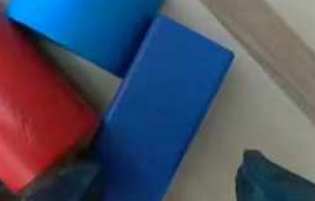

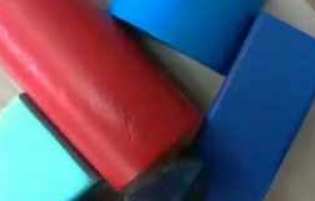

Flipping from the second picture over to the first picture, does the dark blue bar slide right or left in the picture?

Left.

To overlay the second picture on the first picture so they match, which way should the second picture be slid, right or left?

Left.

